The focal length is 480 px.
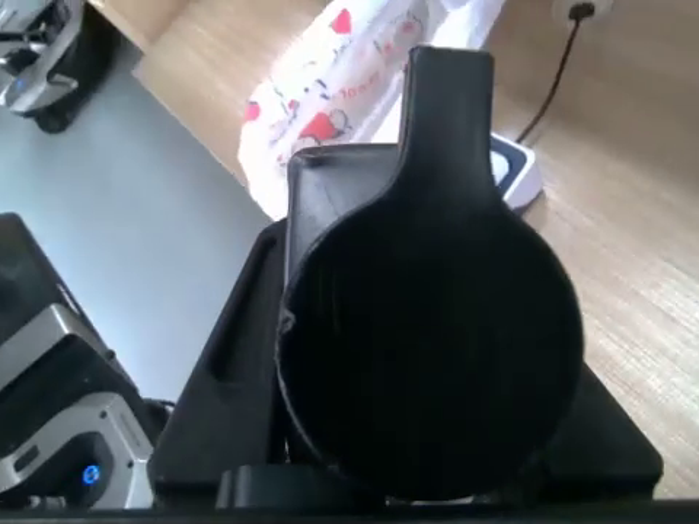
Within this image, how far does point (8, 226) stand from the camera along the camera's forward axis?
0.57m

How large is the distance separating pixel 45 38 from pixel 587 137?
6.814ft

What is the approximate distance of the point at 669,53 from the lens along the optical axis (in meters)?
0.42

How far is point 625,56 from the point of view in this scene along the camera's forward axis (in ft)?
1.42

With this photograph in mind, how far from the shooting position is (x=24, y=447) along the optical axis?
445mm

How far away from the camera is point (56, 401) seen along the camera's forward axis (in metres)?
0.47

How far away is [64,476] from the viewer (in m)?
0.44

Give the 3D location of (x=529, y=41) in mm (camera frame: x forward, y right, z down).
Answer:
(475, 177, -219)

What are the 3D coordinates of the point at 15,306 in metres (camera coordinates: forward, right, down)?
(0.507, -0.373, 0.049)

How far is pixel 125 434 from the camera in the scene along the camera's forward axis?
430 millimetres

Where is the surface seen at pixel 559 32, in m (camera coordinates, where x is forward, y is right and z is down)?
(0.465, 0.203, -0.222)

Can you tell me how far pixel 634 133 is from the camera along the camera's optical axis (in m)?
0.41

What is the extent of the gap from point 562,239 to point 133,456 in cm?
41.7

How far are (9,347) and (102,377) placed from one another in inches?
4.36

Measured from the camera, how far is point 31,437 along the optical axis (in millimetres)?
452
